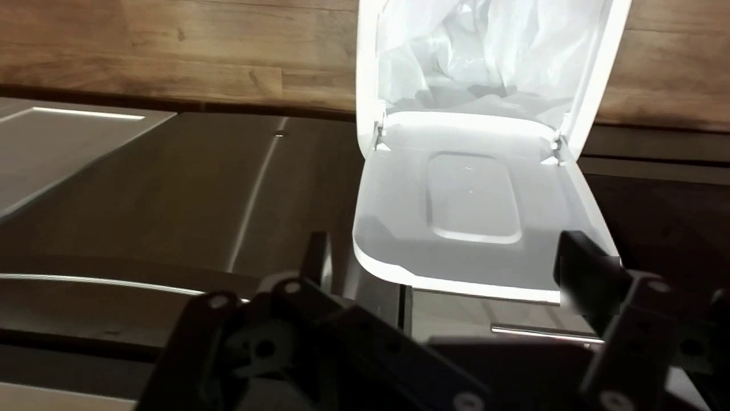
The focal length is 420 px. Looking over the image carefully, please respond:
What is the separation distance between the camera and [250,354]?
113 millimetres

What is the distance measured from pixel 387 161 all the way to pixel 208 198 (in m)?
0.390

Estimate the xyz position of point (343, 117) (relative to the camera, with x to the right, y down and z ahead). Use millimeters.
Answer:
(-67, -255, 1187)

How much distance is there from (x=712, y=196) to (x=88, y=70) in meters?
1.567

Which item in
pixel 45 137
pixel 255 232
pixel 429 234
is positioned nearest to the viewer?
pixel 429 234

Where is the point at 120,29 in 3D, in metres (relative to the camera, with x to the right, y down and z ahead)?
(-0.677, -0.486, 1.150)

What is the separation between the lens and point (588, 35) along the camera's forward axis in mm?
490

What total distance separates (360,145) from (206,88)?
30.70 inches

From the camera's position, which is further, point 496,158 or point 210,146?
point 210,146

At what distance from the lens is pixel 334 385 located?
0.325ft

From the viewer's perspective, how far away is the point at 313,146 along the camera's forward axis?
962 mm

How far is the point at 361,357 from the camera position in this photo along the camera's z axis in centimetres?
8.3

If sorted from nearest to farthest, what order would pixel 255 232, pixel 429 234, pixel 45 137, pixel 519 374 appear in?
pixel 519 374, pixel 429 234, pixel 255 232, pixel 45 137

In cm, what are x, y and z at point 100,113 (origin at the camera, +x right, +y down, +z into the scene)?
(-70.6, -24.7, 111.1)

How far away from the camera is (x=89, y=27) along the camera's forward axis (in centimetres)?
115.8

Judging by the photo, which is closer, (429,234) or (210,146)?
(429,234)

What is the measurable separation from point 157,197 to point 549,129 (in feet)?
2.233

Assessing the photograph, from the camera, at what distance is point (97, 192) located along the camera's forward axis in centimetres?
79.2

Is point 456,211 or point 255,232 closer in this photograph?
point 456,211

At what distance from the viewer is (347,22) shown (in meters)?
1.064

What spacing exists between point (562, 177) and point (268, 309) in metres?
0.506

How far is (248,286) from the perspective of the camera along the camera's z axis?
0.569m

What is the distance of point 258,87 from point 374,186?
788 millimetres
